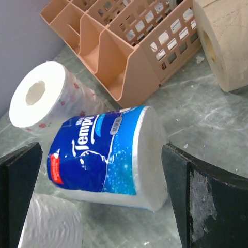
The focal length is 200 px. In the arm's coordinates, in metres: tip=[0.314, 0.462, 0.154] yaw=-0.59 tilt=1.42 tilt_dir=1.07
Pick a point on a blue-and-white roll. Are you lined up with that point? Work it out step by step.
Blue-and-white roll: pixel (104, 155)
Where the gripper would land if lowered straight down: (129, 160)
Gap right in the image ~ -0.024 m
Gap up in the image ~ 0.009 m
Image right, in the arm's axes = (cos(yaw), sin(yaw)) = (cos(-0.59), sin(-0.59)) = (0.831, -0.556)
Image up, in the arm's axes = (-sin(yaw), cos(yaw)) = (0.556, 0.831)
Move = gap right * image right + gap up * image up = -0.024 * (0.831, -0.556) + 0.009 * (0.556, 0.831) = (-0.015, 0.021) m
New position = tip + move = (0.314, 0.462) + (-0.015, 0.021) = (0.299, 0.483) m
Length of the move = sqrt((-0.015)**2 + 0.021**2) = 0.026 m
Lined up (within 0.02 m)? 0.026 >= 0.02, so no
